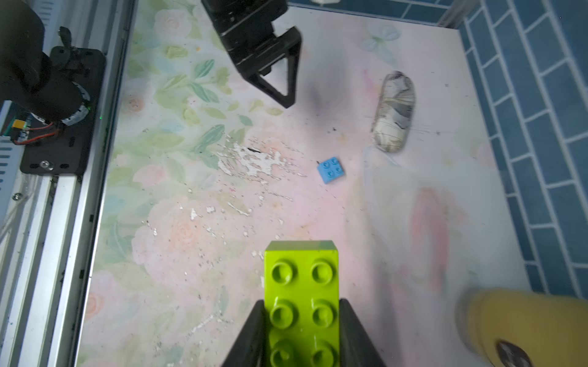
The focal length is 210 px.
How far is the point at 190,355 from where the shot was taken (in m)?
0.268

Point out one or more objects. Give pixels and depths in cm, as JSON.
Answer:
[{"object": "oblong lime green brick", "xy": [302, 286], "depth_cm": 8.2}]

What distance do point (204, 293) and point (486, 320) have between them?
396 millimetres

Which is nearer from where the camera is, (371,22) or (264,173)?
(264,173)

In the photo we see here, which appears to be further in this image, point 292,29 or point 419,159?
point 419,159

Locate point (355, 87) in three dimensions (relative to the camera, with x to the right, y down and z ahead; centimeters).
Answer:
(11.9, -19.3, 41.9)

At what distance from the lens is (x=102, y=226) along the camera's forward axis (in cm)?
28.7

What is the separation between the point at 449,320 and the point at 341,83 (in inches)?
17.23

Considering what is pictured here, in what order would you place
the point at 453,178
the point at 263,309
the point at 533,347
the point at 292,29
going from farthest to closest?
1. the point at 453,178
2. the point at 533,347
3. the point at 292,29
4. the point at 263,309

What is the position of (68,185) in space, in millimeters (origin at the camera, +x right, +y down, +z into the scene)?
(-322, -5, 290)

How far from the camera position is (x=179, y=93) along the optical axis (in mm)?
353

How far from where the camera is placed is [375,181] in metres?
0.376

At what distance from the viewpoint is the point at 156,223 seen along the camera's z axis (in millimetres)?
298

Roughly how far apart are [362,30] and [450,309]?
1.776 feet

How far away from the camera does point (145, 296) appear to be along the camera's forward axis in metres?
0.275

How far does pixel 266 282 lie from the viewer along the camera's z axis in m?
0.083

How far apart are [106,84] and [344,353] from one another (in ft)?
1.516

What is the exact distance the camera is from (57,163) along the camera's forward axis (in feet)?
0.941
